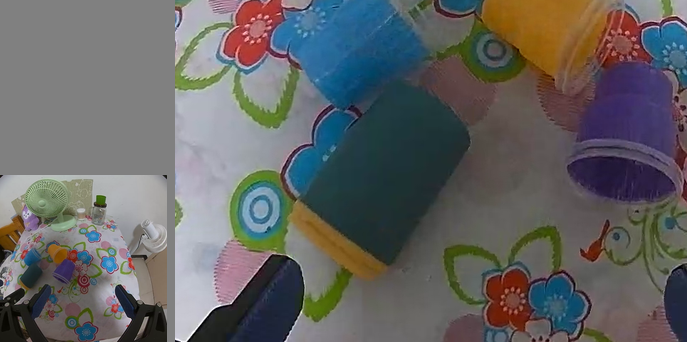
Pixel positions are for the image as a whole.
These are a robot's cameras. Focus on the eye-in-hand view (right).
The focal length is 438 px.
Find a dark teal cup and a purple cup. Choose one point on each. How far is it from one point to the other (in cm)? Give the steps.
Dark teal cup: pixel (385, 179), depth ≈ 23.7 cm
Purple cup: pixel (627, 136), depth ≈ 23.1 cm
Difference across the image ≈ 13.5 cm
Depth difference = 23.7 - 23.1 = 0.6 cm
Total distance = √(difference across the image² + depth difference²) = √(13.5² + 0.6²) = 13.5 cm
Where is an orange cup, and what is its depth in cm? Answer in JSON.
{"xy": [545, 33], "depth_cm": 26.9}
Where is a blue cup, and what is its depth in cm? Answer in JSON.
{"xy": [360, 47], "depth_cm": 26.0}
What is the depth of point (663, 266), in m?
0.274
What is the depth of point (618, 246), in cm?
27.9
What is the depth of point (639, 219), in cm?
28.5
